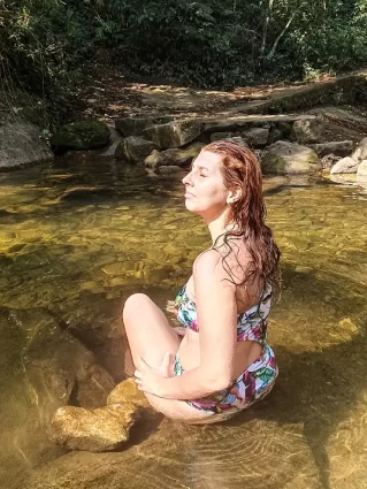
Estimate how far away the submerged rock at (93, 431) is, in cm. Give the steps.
Edges: (51, 427), (133, 424)
Actual span ~ 37.3 cm
Span in the image = sqrt((133 - 51)**2 + (427 - 424)**2) = 82 px
Focal length ~ 510 px
Distance from the camera = focal length * actual span / span in the image = 510 * 37.3 / 82 = 232.0 cm
